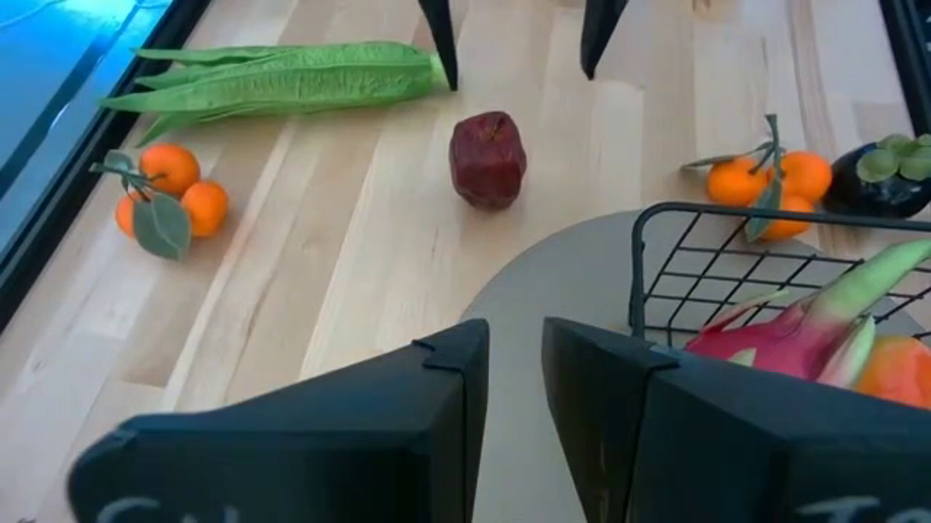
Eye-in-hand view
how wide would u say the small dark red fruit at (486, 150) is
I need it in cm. Around 5.4 cm.
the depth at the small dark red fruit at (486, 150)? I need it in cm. Around 33.1 cm.
